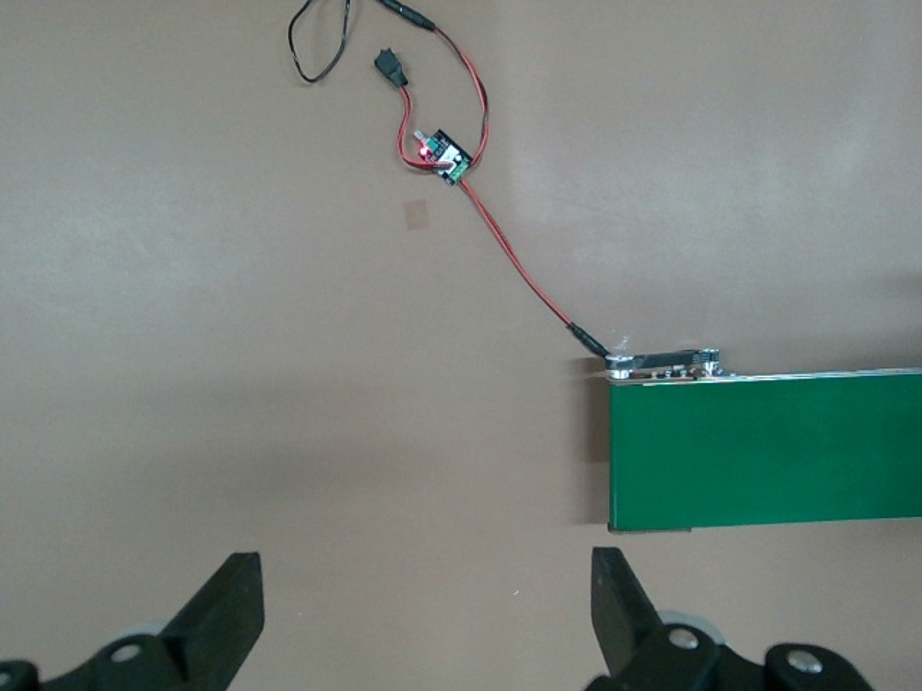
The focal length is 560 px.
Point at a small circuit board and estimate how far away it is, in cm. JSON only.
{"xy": [437, 150], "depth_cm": 57.0}
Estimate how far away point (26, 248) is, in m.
0.590
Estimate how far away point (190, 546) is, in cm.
63.3
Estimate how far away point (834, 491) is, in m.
0.549
